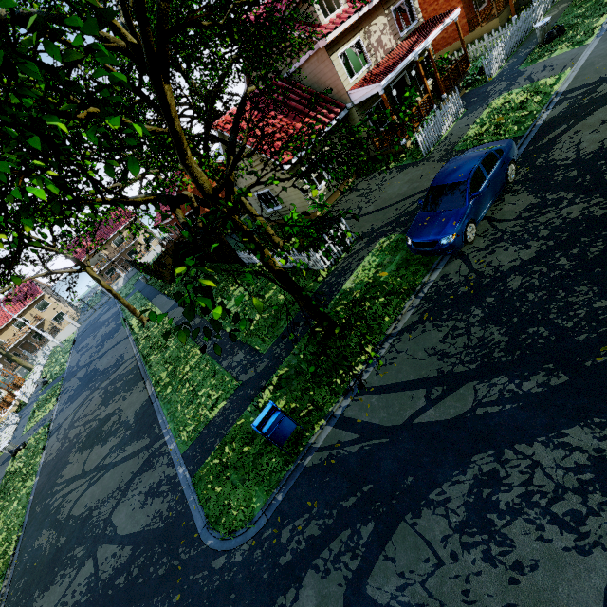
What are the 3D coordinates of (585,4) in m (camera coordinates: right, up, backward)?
(14.96, 15.87, -16.09)

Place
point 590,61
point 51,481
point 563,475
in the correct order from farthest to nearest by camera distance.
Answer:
point 51,481 → point 590,61 → point 563,475

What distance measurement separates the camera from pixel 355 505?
556cm

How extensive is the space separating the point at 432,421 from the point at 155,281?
1344 inches

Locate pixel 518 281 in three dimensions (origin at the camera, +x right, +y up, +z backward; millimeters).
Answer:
(4839, 502, -6836)

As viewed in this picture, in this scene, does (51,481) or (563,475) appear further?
(51,481)

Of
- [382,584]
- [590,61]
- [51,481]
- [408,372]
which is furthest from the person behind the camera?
[51,481]

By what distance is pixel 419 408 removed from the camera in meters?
6.12

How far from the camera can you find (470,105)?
50.7 ft

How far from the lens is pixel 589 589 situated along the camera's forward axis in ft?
11.4

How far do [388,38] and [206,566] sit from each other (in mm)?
23591

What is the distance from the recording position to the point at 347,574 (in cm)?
489

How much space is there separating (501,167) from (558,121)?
3856mm

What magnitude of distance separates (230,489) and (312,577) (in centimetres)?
298

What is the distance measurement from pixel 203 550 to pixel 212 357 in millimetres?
7001

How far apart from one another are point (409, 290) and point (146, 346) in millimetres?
16873

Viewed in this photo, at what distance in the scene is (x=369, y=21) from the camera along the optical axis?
15.8 m

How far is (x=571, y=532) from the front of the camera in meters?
3.84

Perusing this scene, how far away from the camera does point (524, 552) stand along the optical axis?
3.95 meters

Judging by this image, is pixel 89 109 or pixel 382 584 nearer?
pixel 382 584

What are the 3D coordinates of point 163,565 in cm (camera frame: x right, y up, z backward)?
(-326, -611, -707)

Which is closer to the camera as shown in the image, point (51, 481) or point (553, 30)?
point (51, 481)

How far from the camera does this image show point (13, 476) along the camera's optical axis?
54.6 feet
